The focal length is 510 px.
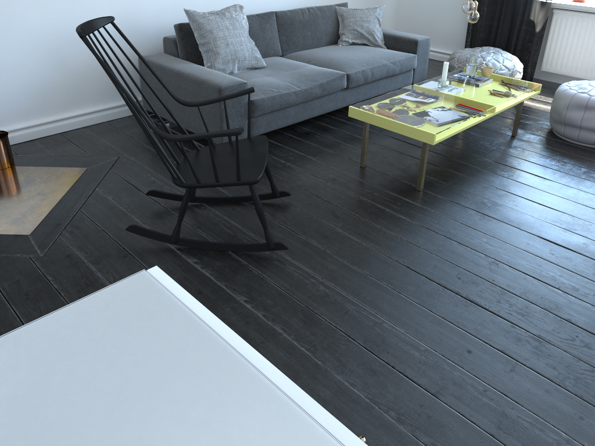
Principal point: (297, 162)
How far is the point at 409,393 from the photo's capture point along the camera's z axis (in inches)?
67.0

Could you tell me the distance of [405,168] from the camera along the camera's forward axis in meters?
3.26

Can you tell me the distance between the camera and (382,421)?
1.60 meters

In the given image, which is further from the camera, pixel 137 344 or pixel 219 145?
pixel 137 344

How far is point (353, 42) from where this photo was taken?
15.6 ft

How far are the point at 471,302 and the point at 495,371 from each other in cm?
37

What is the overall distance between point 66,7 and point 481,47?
3.56m

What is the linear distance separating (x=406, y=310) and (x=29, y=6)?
2954 mm

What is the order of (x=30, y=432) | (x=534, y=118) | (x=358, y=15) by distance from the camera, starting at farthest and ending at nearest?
(x=30, y=432) > (x=358, y=15) > (x=534, y=118)

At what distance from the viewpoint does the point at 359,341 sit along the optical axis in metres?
1.91

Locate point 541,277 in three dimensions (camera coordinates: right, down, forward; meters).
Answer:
(1.09, 0.51, 2.28)

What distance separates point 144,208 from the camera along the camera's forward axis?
2.75 metres

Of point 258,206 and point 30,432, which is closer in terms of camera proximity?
point 258,206

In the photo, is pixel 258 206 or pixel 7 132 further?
pixel 7 132

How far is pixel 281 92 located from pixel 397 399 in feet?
7.40

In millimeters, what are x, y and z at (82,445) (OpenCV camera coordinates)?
(-3589, 4735, 8553)

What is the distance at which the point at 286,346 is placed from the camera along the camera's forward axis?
188cm

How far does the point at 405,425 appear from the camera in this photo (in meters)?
1.59

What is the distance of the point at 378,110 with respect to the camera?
11.5 meters

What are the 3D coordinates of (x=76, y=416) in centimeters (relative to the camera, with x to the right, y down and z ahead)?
(-379, 437, 878)

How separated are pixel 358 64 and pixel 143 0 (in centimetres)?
172

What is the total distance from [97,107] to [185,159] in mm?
1646

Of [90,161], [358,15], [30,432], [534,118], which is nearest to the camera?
[90,161]
